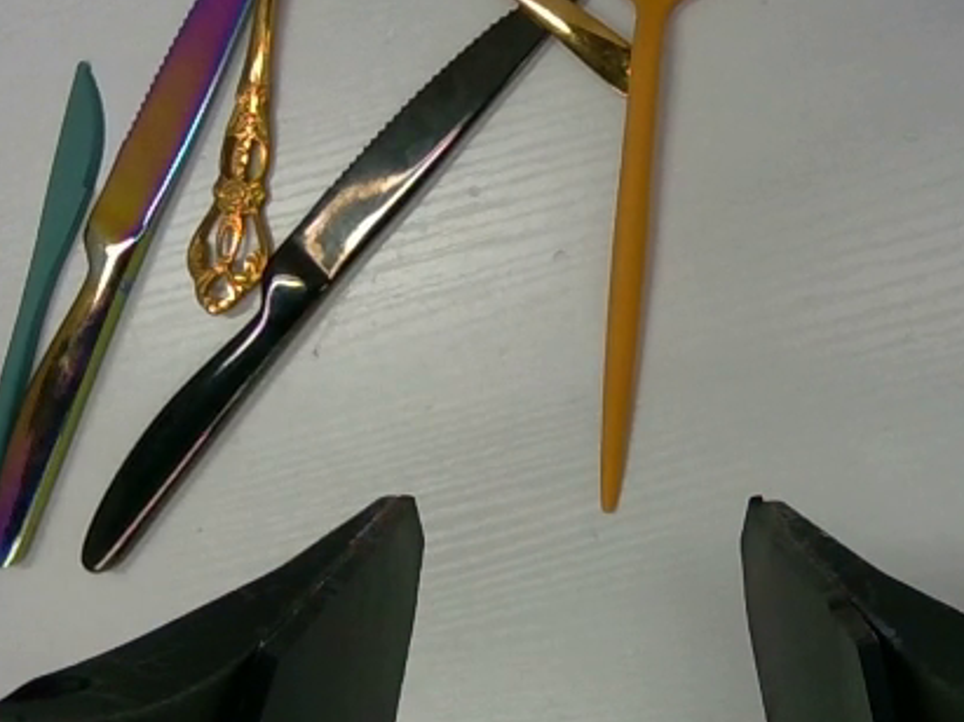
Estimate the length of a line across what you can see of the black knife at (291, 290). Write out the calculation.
Actual size ≈ 19.7 cm
Edges: (84, 544), (522, 9)
Size in pixels = √((522 − 84)² + (544 − 9)²) = 691 px
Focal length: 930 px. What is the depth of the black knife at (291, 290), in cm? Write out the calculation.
Depth = focal length × actual size ÷ size in pixels = 930 × 19.7 ÷ 691 = 26.5 cm
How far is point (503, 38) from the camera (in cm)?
24.3
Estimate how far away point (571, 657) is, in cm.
24.5
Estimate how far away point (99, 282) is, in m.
0.27
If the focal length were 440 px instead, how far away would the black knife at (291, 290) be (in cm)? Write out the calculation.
Depth = focal length × actual size ÷ size in pixels = 440 × 19.7 ÷ 691 = 12.5 cm
